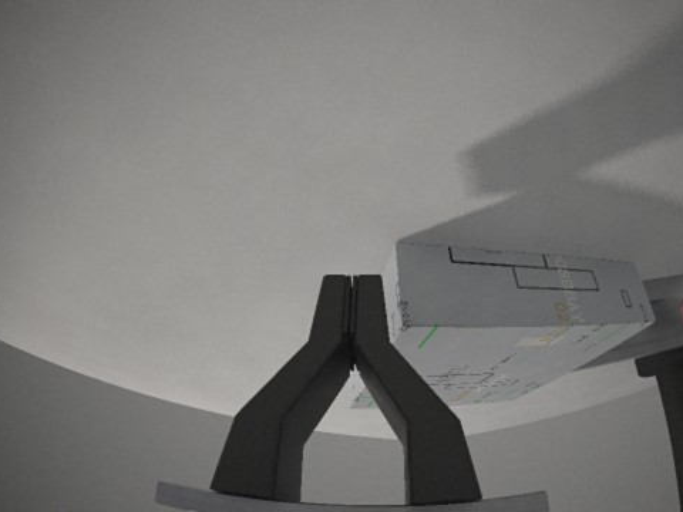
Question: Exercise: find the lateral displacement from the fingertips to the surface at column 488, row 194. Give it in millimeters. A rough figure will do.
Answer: Right: 42 millimeters

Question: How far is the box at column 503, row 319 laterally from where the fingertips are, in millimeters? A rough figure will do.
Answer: Right: 50 millimeters

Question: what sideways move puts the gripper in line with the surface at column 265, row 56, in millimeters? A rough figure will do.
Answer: Left: 16 millimeters

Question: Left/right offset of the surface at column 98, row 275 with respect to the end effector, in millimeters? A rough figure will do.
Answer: Left: 125 millimeters

